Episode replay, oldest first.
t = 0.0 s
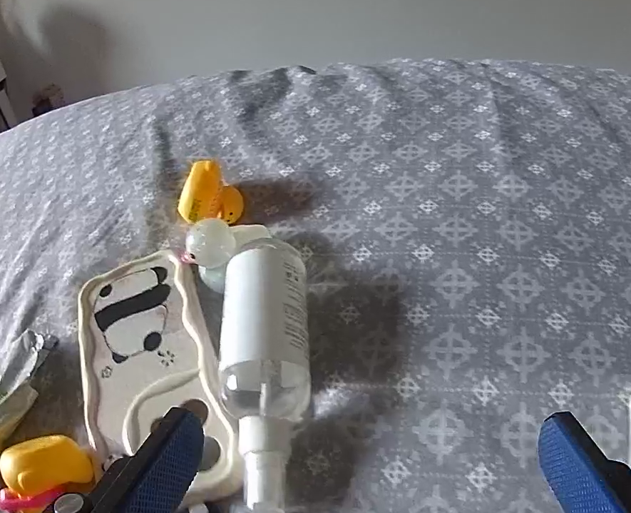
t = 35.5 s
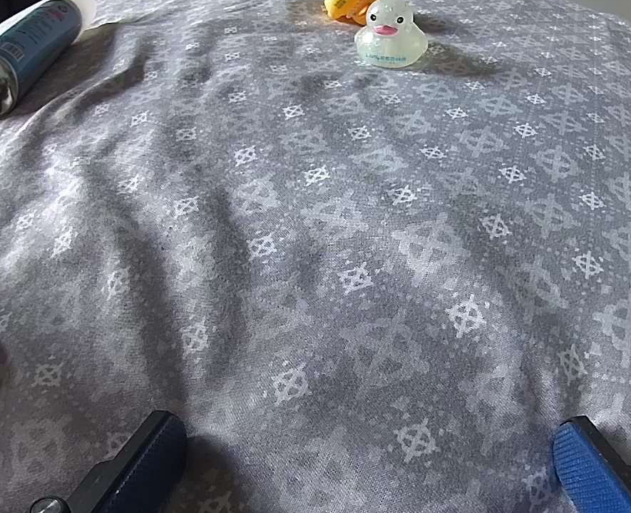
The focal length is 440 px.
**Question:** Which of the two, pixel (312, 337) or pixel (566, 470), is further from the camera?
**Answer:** Pixel (312, 337)

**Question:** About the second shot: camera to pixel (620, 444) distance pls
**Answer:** Around 100 millimeters

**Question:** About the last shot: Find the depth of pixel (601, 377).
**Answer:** Around 115 millimeters

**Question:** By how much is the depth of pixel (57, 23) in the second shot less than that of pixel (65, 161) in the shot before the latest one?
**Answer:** 123 millimeters

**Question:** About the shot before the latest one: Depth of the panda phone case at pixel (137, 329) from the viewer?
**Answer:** Around 232 millimeters

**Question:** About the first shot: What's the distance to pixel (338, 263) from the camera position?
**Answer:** Around 244 millimeters

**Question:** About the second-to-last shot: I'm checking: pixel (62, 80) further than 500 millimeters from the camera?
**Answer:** Yes

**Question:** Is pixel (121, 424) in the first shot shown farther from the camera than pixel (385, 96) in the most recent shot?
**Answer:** No

